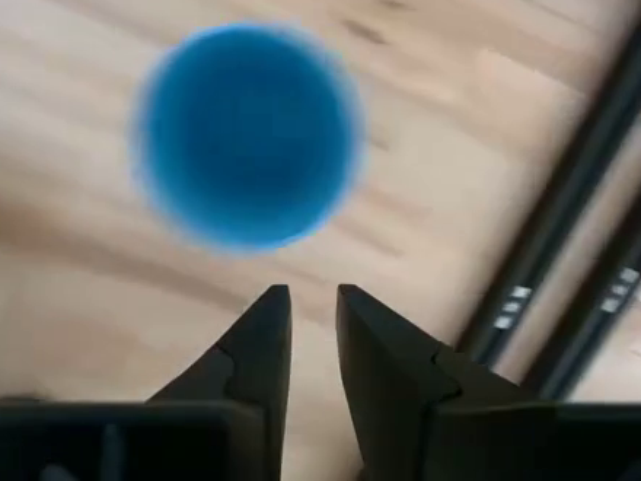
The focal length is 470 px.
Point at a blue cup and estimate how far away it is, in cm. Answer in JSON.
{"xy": [246, 133], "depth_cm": 18.9}
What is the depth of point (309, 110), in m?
0.183
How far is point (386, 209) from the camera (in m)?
0.281
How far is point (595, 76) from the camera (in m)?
0.267
